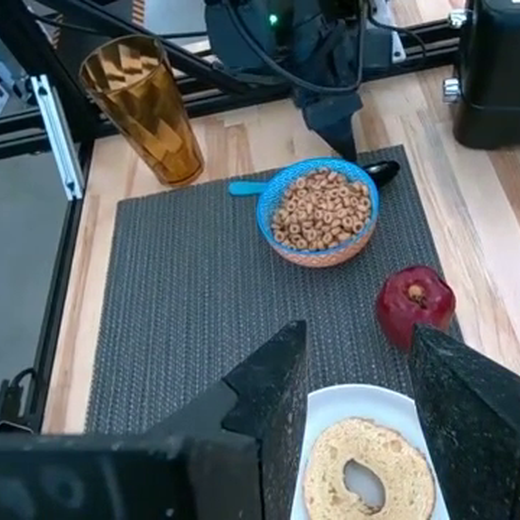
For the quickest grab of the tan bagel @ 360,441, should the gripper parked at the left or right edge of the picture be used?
right
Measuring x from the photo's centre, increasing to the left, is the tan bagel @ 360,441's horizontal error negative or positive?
negative
